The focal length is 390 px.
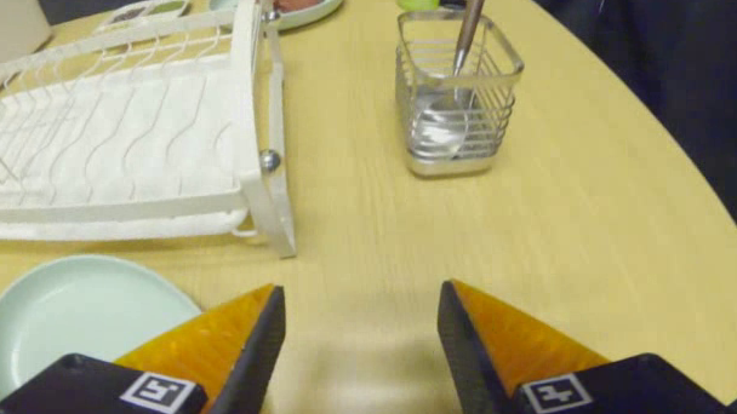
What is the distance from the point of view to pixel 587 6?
2.227 ft

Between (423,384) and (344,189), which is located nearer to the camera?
(423,384)

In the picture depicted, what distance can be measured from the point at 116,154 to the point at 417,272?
0.852ft

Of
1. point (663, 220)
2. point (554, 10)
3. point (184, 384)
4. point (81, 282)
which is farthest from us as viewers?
point (554, 10)

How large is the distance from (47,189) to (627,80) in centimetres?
101.7

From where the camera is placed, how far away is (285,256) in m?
0.234

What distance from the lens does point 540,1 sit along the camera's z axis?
26.40 inches

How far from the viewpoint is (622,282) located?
21.5 centimetres

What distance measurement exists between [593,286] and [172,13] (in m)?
0.617

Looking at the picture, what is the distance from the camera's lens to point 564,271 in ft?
0.738

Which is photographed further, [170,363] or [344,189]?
[344,189]

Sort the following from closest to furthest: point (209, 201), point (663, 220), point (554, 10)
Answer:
point (209, 201)
point (663, 220)
point (554, 10)

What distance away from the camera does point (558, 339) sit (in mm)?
103

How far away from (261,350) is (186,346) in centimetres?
2.4

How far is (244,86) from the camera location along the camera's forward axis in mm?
179

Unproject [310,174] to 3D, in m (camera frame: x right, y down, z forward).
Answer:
(-0.042, -0.026, 0.282)

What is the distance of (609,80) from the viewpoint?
355 mm

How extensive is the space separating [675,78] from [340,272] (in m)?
0.770

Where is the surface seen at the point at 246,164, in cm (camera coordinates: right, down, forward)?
(-5.4, -2.1, 16.8)

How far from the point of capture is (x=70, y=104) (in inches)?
12.60

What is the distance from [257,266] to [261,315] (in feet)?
0.357

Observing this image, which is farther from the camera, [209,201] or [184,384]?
[209,201]

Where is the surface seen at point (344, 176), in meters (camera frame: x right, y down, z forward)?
(-0.017, -0.025, 0.281)
